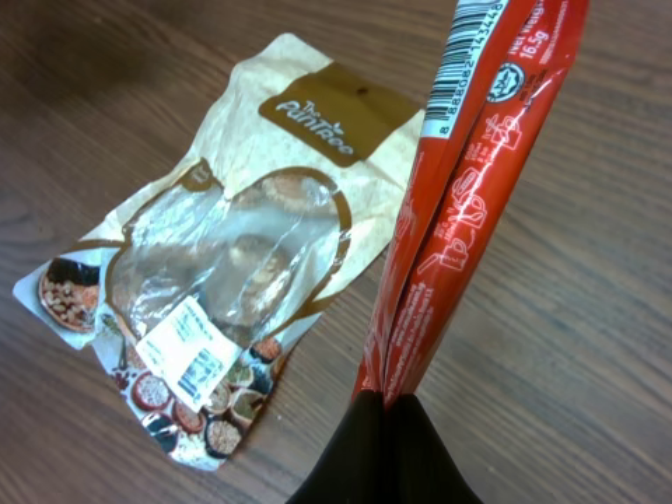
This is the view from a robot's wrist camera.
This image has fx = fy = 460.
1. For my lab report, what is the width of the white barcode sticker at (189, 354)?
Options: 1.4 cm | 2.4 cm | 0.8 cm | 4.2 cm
4.2 cm
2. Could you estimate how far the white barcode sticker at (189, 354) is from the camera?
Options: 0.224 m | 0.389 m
0.224 m
